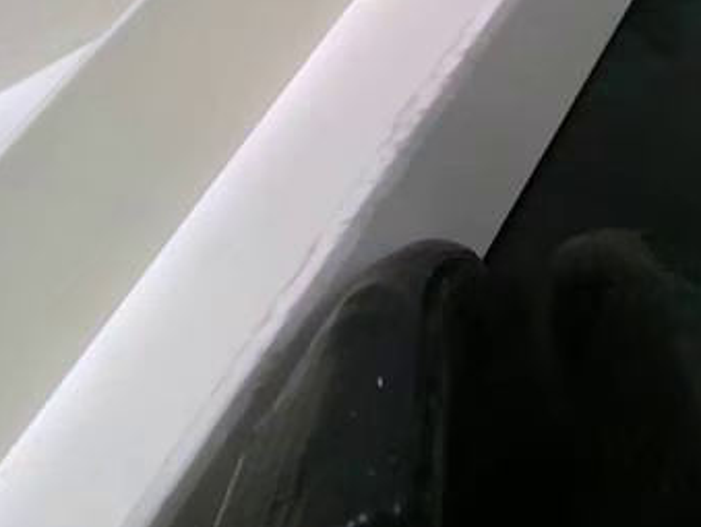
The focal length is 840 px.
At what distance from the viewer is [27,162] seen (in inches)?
4.87

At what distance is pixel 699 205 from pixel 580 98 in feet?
0.09

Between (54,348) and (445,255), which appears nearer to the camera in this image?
(445,255)

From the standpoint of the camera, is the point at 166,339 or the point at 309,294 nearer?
the point at 309,294

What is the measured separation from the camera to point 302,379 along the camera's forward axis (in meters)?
0.07

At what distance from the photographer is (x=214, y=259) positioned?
14.3cm

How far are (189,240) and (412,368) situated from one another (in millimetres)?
87

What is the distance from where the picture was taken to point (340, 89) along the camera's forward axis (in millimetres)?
151

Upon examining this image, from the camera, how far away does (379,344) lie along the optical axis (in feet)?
0.23

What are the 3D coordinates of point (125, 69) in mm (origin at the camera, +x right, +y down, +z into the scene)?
(-34, -30, 130)

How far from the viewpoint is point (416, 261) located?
8.1 centimetres

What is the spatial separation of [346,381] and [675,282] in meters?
0.03

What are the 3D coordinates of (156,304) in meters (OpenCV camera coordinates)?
(-0.031, 0.006, 0.143)

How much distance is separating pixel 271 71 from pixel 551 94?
0.183 feet

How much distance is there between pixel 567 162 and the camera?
12.1cm

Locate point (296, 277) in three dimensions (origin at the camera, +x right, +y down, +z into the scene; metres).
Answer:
(-0.005, 0.001, 0.084)

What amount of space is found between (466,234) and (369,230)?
2.6 centimetres

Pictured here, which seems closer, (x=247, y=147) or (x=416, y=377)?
(x=416, y=377)

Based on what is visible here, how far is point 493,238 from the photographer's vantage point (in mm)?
117

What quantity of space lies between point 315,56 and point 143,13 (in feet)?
0.12

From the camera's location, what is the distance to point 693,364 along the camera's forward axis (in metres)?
0.06
